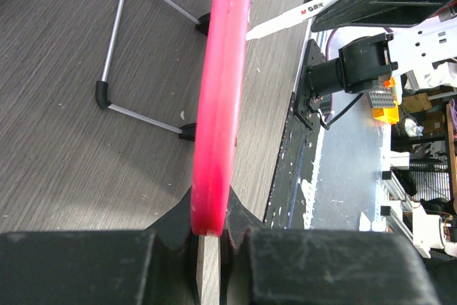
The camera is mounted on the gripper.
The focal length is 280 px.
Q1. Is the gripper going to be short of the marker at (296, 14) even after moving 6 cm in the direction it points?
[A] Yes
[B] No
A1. [A] Yes

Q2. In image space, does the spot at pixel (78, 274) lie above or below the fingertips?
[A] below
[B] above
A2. [A] below

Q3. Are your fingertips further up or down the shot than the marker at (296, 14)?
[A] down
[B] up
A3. [A] down

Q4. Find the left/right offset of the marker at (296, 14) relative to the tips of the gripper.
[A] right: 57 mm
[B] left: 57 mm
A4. [A] right: 57 mm

